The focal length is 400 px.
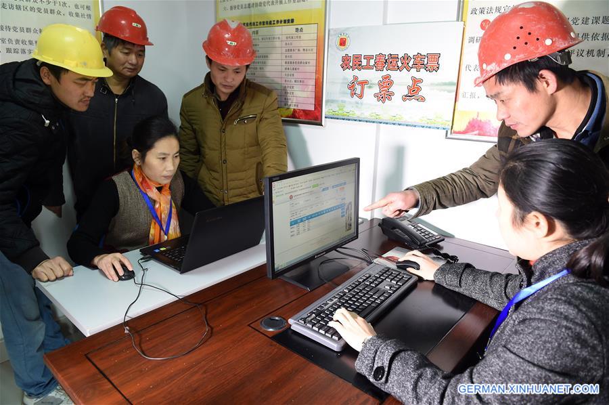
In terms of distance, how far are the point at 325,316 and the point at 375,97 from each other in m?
1.31

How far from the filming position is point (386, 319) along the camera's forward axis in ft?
3.74

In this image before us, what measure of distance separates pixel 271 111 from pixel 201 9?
1047 millimetres

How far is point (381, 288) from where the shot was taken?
4.12 ft

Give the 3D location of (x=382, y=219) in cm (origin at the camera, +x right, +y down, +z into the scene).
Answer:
(37, 8, 189)

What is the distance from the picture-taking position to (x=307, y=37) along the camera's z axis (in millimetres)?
2248

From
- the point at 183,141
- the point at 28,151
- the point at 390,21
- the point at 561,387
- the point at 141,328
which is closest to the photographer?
the point at 561,387

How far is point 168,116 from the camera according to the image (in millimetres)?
2613

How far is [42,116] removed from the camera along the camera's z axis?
1557mm

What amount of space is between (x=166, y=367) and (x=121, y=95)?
1755 mm

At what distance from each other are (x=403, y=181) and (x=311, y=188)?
881mm

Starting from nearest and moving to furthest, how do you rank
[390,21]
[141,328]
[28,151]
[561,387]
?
[561,387] < [141,328] < [28,151] < [390,21]

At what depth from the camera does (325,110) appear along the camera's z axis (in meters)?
2.26

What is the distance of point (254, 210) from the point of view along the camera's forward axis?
151 centimetres

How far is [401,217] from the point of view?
1.93m

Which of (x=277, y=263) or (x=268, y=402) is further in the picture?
(x=277, y=263)

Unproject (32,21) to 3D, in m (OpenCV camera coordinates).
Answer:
(-1.41, -0.94, 2.04)

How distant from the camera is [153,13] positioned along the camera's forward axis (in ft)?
8.44

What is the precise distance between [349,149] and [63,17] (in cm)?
171

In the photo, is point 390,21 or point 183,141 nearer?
point 390,21

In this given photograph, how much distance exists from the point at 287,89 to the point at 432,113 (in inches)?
37.2

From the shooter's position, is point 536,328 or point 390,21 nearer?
point 536,328

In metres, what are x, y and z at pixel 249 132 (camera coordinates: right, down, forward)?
(-0.32, -0.41, 2.29)
